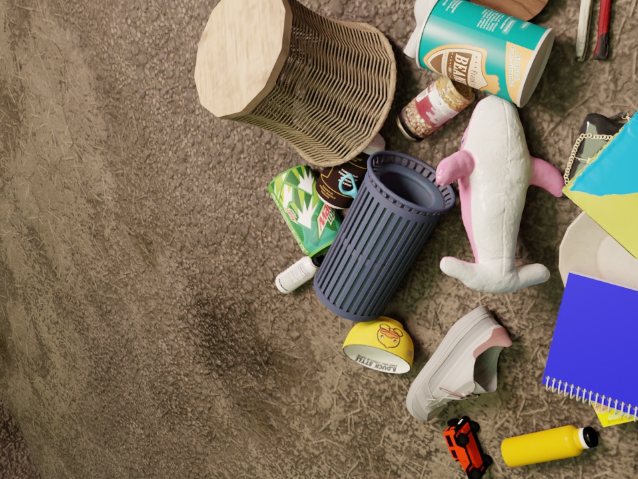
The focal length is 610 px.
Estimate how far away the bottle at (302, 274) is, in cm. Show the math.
Endpoints: (276, 288), (323, 256)
Real span ≈ 10.3 cm
Span in the image = √((323 − 276)² + (288 − 256)²) = 57 px
Depth = focal length × real span ÷ span in the image = 610 × 10.3 ÷ 57 = 110.2 cm
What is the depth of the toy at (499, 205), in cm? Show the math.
Endpoints: (509, 101), (477, 291)
Real span ≈ 26.0 cm
Span in the image = √((509 − 477)² + (291 − 101)²) = 193 px
Depth = focal length × real span ÷ span in the image = 610 × 26.0 ÷ 193 = 82.2 cm
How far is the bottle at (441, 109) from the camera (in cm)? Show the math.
Endpoints: (404, 136), (469, 86)
Real span ≈ 11.6 cm
Span in the image = √((469 − 404)² + (136 − 86)²) = 82 px
Depth = focal length × real span ÷ span in the image = 610 × 11.6 ÷ 82 = 86.3 cm
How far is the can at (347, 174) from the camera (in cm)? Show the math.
Endpoints: (378, 133), (333, 208)
Real span ≈ 13.9 cm
Span in the image = √((378 − 333)² + (208 − 133)²) = 87 px
Depth = focal length × real span ÷ span in the image = 610 × 13.9 ÷ 87 = 97.5 cm
